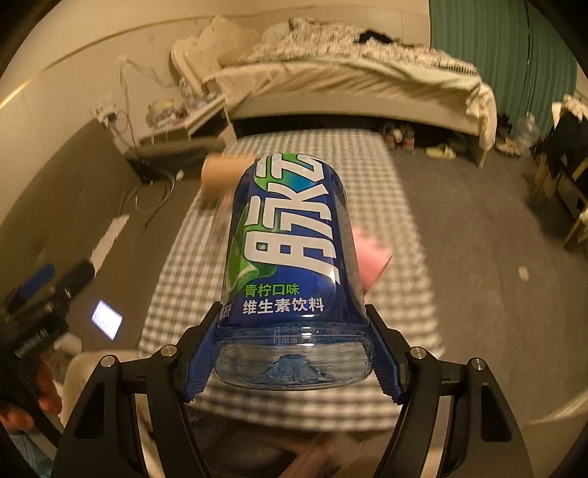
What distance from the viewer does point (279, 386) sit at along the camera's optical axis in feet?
0.250

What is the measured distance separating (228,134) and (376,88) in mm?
979

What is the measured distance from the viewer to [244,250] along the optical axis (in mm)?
90

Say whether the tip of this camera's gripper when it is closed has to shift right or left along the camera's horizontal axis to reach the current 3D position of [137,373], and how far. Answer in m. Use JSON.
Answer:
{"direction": "left", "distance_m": 0.059}

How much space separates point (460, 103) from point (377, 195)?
1289mm

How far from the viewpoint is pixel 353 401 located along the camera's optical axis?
19.3cm

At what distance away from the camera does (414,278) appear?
266 millimetres

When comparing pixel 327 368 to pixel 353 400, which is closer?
pixel 327 368

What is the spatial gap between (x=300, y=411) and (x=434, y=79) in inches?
59.61

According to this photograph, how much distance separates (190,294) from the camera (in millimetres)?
295

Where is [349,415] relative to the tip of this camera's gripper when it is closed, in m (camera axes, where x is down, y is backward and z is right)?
(0.140, -0.055, 0.057)

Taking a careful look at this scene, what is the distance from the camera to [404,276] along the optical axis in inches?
10.65

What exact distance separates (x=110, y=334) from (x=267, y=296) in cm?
69.7

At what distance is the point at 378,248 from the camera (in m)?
0.245

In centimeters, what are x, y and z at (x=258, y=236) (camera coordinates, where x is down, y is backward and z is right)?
(-0.4, -9.0, -1.4)

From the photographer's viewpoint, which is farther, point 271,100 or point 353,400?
point 271,100

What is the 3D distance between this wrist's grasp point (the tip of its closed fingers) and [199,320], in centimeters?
19.9

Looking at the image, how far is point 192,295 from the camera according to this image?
0.295m

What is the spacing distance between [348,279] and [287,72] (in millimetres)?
1449

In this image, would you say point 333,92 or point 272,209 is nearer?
point 272,209

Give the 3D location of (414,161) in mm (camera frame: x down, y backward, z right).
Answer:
(-548, -1232, 776)

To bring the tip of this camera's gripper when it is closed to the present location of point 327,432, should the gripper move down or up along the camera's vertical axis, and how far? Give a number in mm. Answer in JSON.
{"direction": "down", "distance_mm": 157}

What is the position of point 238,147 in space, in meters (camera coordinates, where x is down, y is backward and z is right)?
(-0.251, -0.523, -0.139)

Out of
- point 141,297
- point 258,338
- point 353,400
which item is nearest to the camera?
point 258,338

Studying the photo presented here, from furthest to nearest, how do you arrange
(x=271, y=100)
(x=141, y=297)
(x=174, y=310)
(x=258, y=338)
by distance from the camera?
(x=271, y=100) → (x=141, y=297) → (x=174, y=310) → (x=258, y=338)

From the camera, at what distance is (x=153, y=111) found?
36.54 inches

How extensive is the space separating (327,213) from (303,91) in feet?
4.628
